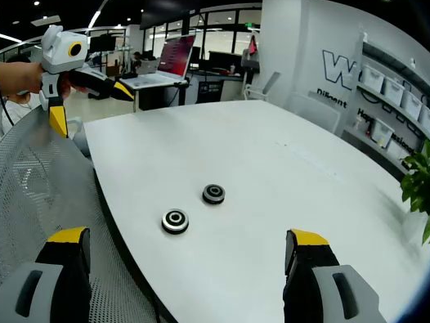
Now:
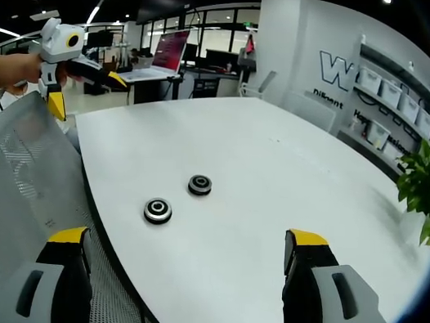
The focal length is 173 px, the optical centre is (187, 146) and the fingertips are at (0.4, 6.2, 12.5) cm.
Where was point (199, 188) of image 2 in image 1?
[213, 197]
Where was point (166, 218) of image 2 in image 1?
[183, 228]
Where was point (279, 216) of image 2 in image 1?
[288, 220]
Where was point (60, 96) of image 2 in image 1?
[62, 110]
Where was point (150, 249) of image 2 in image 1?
[169, 258]
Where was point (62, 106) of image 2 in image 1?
[63, 121]
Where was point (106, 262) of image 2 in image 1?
[122, 269]
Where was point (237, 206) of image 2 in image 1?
[249, 213]
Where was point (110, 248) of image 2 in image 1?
[129, 256]
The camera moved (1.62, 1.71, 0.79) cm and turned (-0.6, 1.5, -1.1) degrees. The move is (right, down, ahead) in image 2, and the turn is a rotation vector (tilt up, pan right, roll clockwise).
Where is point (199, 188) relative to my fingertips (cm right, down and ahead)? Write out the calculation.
In image 1: (213, 197)
Lens distortion: small
With the camera's turn undone = (213, 197) rotated by (0.6, -1.5, 1.1) degrees = (207, 195)
Disparity in x = 207 - 199 = 8 px, too small to triangulate
Depth by eye ≈ 29.9 cm
Right of the camera = (x - centre x) * depth / focal length = (199 - 187) * 29.9 / 173 = 2.1 cm
Down from the camera = (y - centre y) * depth / focal length = (188 - 146) * 29.9 / 173 = 7.3 cm
Offset = (right, down, depth) - fingertips = (2.1, 7.3, 29.9) - (0.4, 6.2, 12.5) = (1.7, 1.1, 17.4) cm
Is that point where the fingertips would close? no
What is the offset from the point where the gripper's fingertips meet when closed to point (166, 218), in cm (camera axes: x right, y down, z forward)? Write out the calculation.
In image 1: (183, 228)
Lens distortion: too large to triangulate
Depth by eye ≈ 23.9 cm
Right of the camera ≈ -3.2 cm
Down from the camera ≈ 10.6 cm
Offset = (right, down, depth) - fingertips = (-3.2, 10.6, 23.9) - (0.4, 6.2, 12.5) = (-3.6, 4.4, 11.4) cm
Is that point where the fingertips would close? no
